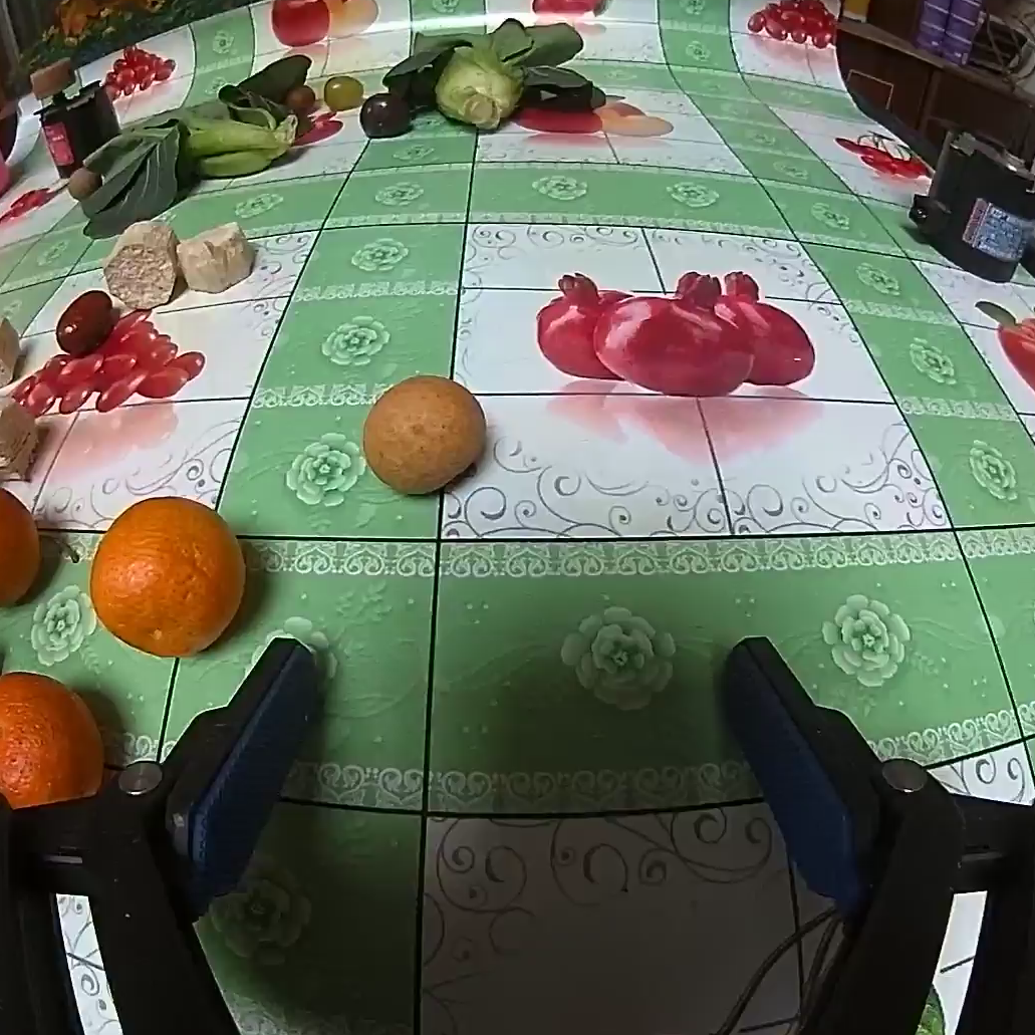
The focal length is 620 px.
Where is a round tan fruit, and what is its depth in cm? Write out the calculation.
Pixel: (425, 435)
Edges: (370, 467), (476, 398)
Apparent span = √((476 − 370)² + (467 − 398)²) = 126 px
Real span ≈ 2.8 cm
Depth = focal length × real span ÷ apparent span = 620 × 2.8 ÷ 126 = 13.8 cm
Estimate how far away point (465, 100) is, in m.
0.27
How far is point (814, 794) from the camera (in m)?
0.07
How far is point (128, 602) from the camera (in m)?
0.10
